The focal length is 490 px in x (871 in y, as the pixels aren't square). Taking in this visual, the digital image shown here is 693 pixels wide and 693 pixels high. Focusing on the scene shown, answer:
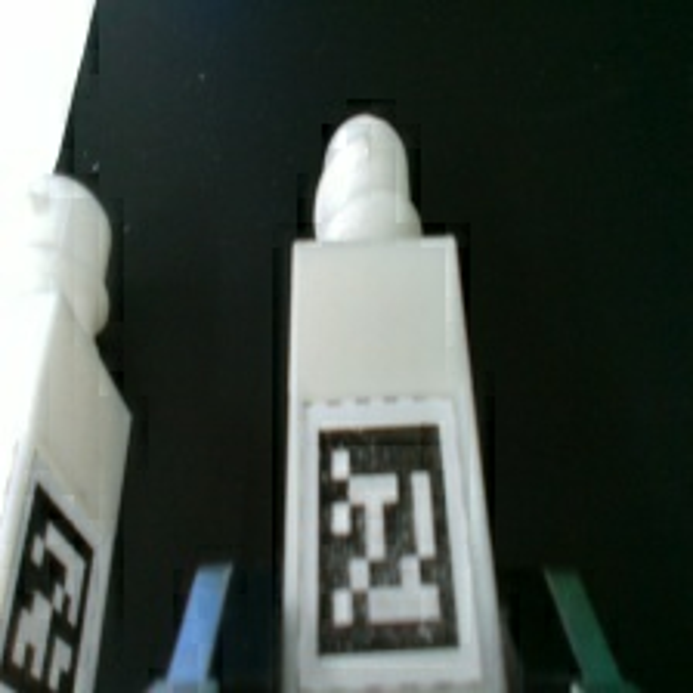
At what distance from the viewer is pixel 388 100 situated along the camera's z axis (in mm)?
151

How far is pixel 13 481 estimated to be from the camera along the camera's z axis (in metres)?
0.085

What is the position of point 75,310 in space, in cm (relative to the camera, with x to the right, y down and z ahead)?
(-6.1, -0.4, 10.8)

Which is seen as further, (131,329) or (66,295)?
(131,329)

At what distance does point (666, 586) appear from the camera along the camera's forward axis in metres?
0.097

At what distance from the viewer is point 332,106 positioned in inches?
6.02

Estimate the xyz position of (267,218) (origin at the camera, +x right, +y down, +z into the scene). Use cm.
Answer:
(-2.4, -2.0, 14.0)

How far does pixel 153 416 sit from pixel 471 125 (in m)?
0.099

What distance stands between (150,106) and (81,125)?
23 mm

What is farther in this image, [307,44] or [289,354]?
[307,44]

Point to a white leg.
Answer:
(378,403)

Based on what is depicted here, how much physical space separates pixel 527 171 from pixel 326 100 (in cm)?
6.2

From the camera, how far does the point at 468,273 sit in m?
0.127

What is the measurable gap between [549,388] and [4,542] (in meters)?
0.109

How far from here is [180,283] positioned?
0.445ft

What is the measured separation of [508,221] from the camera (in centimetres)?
13.1

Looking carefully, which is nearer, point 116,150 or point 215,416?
point 215,416

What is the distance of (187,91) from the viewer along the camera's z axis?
16.3 cm
